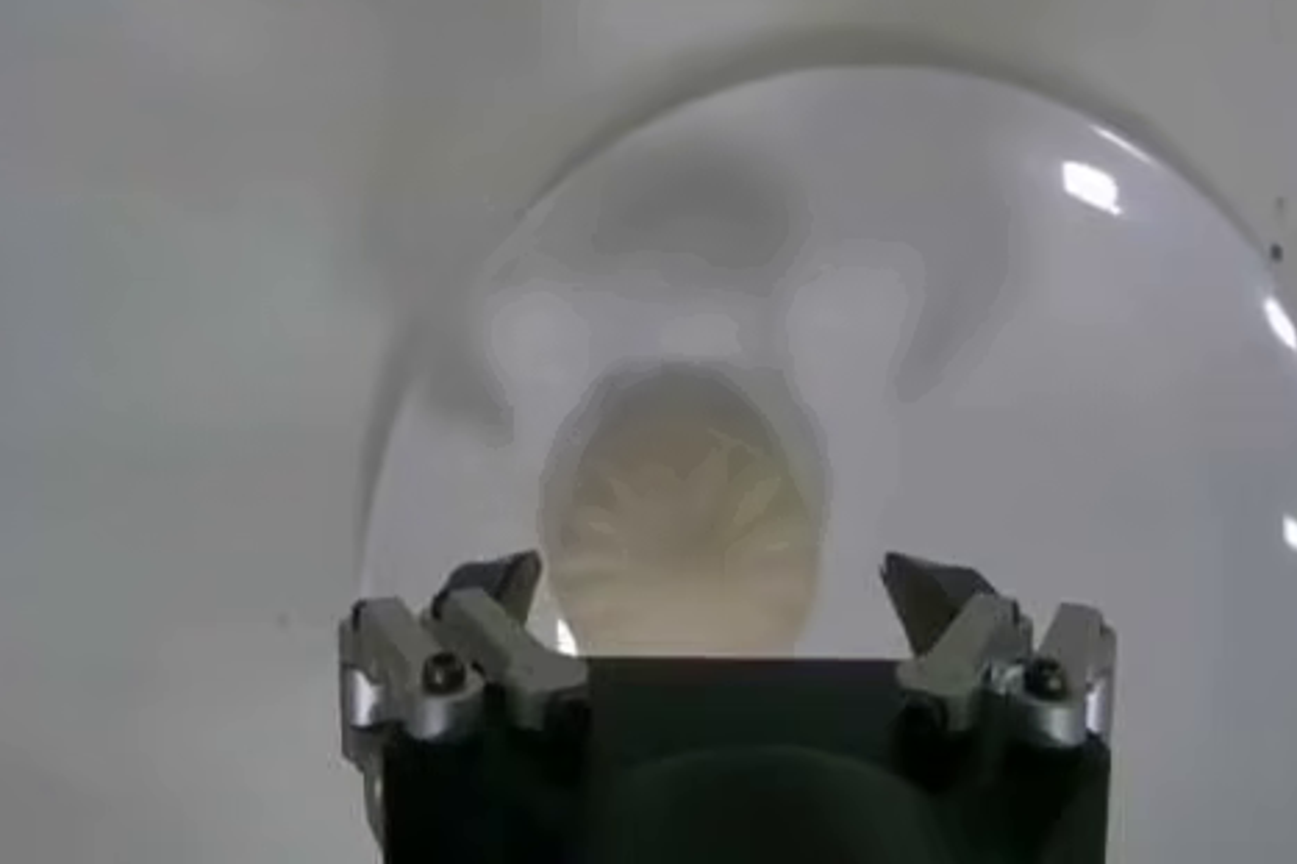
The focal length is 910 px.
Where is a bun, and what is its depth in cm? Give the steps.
Location: (687, 512)
Edge pixels: (545, 512), (815, 512)
Size in the image = 815 - 545 = 270 px
Real size ≈ 8.5 cm
Depth = focal length · real size / size in the image = 910 · 8.5 / 270 = 28.6 cm
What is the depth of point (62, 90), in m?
0.271
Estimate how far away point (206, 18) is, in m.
0.277
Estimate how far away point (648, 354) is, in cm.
28.0
